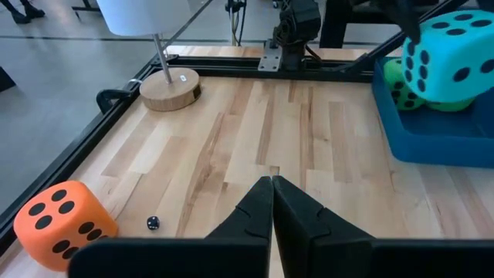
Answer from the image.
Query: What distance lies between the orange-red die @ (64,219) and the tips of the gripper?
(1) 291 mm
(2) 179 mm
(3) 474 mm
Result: (1)
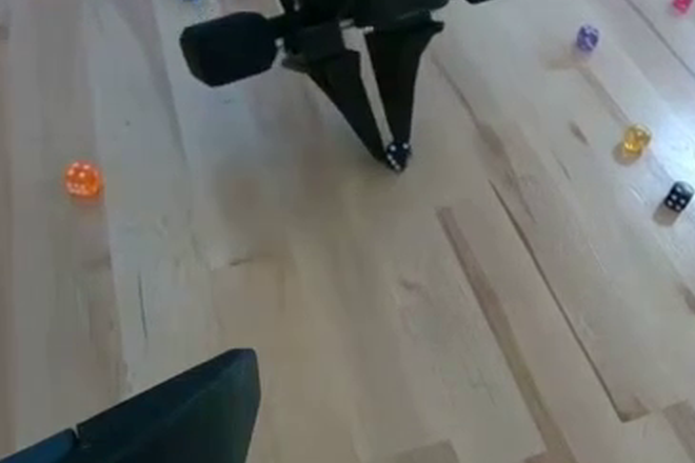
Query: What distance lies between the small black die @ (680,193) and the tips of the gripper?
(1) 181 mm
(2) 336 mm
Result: (2)
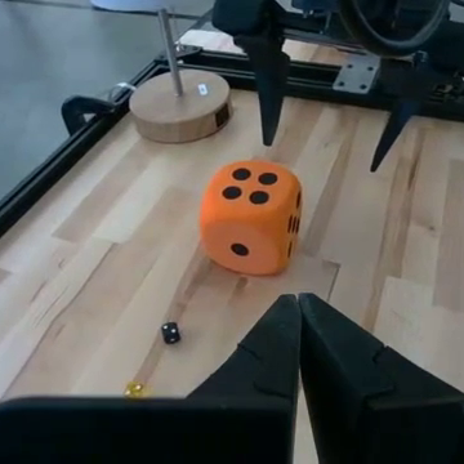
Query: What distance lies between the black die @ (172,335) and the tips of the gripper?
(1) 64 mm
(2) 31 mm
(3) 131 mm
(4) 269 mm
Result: (4)
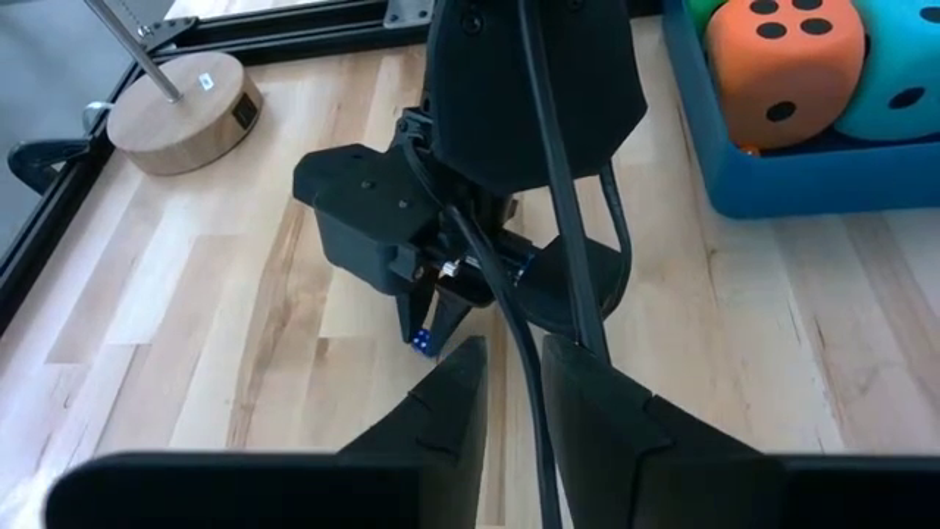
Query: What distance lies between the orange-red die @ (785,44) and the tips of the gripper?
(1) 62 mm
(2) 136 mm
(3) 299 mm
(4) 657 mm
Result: (3)
